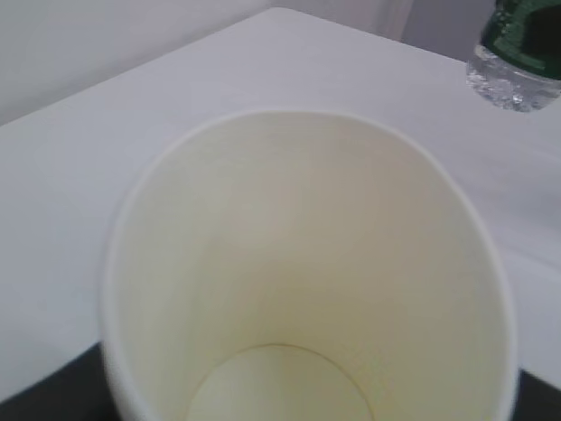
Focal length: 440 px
Prompt: The green-labelled bottle near <522, 49> or the surface at <44, 350>: which one is farther away from the camera? Tell me briefly.
Response: The farther one is the green-labelled bottle near <522, 49>.

Prompt: Which sits in front relative to the camera, the surface at <67, 344> or the surface at <548, 165>? Tell me briefly.
Response: Looks like the surface at <67, 344>.

Prompt: Range to the surface at <516, 181>? Tell me briefly.
Response: 41.4cm or so.

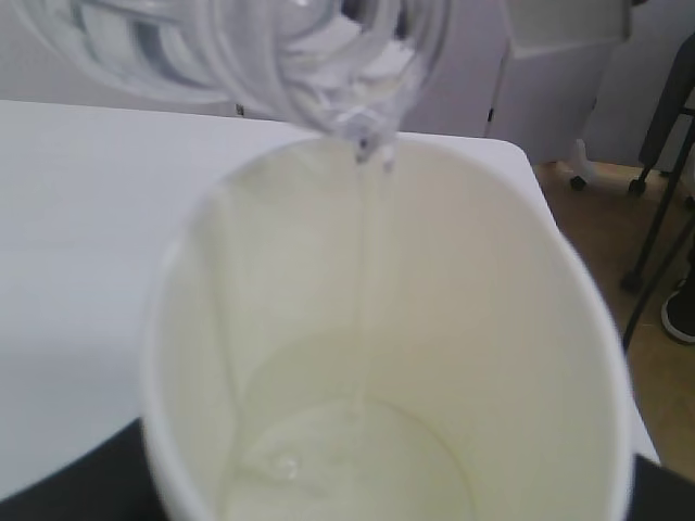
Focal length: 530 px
Prompt: The surface at <563, 179> or the surface at <639, 30>: which one is farther away from the camera? Tell me briefly.
Response: The farther one is the surface at <563, 179>.

Prompt: Which sits in front relative to the camera, the surface at <619, 139> or the surface at <672, 361>? Tell me briefly.
Response: Looks like the surface at <672, 361>.

Prompt: Range to the surface at <27, 317>? Tell me briefly.
Response: 33.4cm or so.

